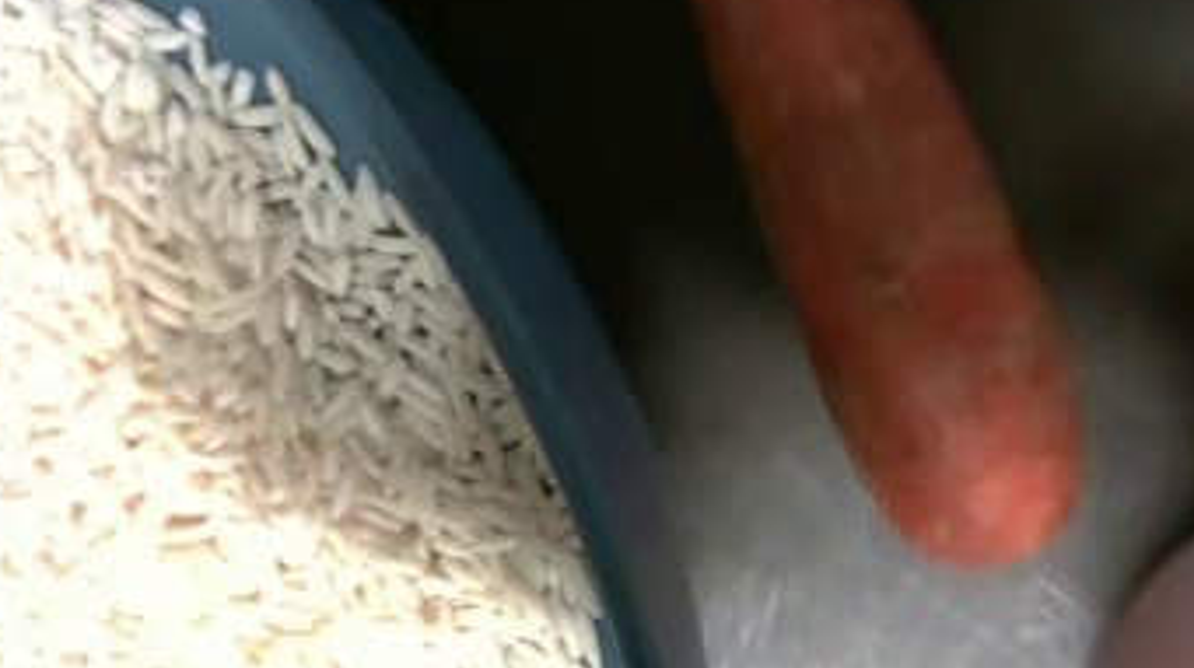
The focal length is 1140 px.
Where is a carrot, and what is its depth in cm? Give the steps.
Pixel: (912, 281)
Edge pixels: (746, 169), (953, 93)
Span in the image = √((953 - 746)² + (169 - 93)²) = 221 px
Physical span ≈ 2.5 cm
Depth = focal length × physical span / span in the image = 1140 × 2.5 / 221 = 12.9 cm
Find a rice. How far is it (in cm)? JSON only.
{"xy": [134, 543], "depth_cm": 15.1}
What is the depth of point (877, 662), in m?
0.162
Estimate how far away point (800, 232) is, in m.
0.127
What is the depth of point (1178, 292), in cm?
14.8
